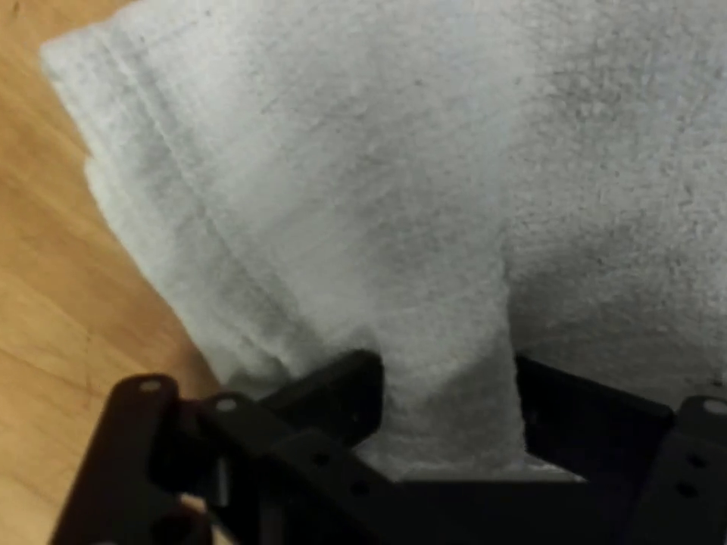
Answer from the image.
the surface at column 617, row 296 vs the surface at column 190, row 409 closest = surface at column 190, row 409
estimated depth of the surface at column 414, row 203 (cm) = 13.2
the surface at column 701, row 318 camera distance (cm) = 13.8
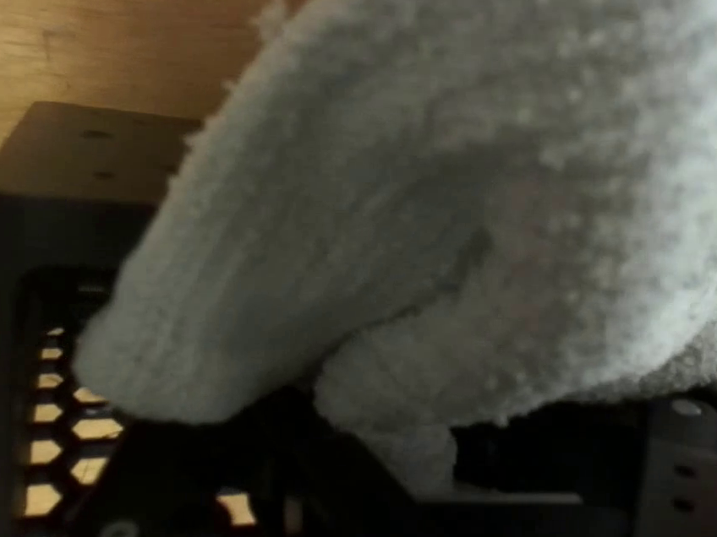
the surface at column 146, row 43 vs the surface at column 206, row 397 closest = surface at column 206, row 397
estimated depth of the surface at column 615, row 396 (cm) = 11.8
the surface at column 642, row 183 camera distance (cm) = 8.0
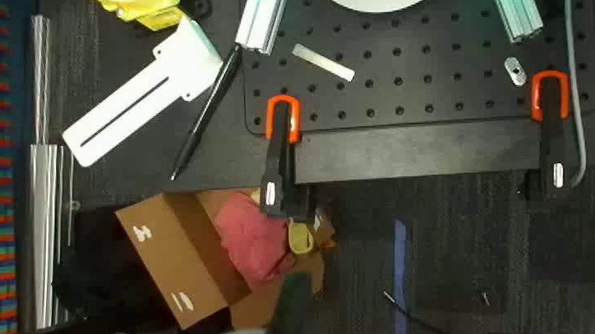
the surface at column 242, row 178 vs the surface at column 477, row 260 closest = surface at column 242, row 178
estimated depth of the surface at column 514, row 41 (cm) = 48.8
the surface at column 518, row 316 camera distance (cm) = 128.7
